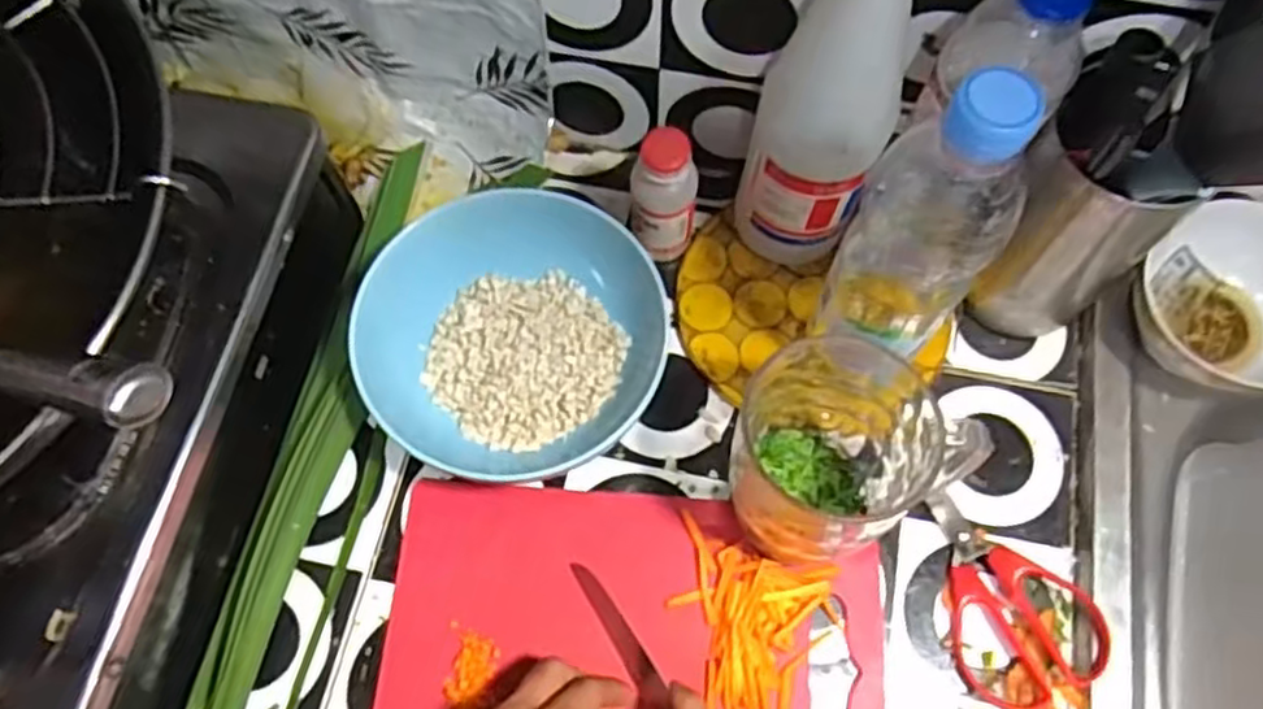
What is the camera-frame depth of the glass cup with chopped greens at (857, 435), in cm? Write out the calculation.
Edges: (730, 455), (958, 455)
Physical size across the view ~ 12.0 cm
Size in pixels = 958 - 730 = 228 px
Focal length ~ 850 px
Depth = focal length * physical size / size in pixels = 850 * 12.0 / 228 = 44.7 cm
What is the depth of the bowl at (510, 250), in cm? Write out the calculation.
Edges: (346, 335), (668, 335)
Physical size across the view ~ 18.7 cm
Size in pixels = 668 - 346 = 322 px
Depth = focal length * physical size / size in pixels = 850 * 18.7 / 322 = 49.4 cm
